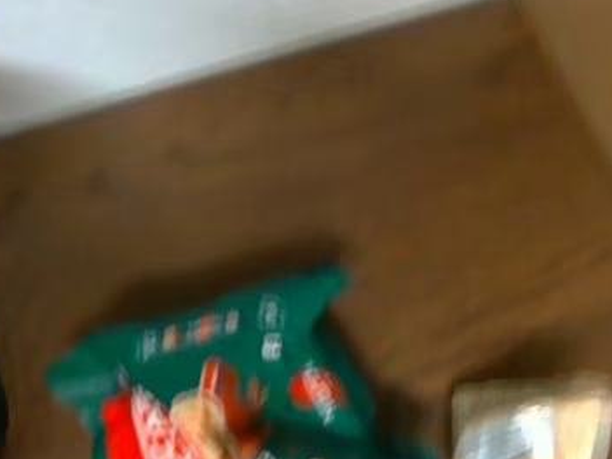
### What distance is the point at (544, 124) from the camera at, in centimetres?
53.6

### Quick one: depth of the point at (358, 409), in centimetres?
39.9

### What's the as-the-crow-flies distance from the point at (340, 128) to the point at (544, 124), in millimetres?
200

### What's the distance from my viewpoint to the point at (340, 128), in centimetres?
54.2

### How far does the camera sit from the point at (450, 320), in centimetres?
47.2

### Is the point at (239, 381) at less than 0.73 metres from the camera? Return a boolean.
true

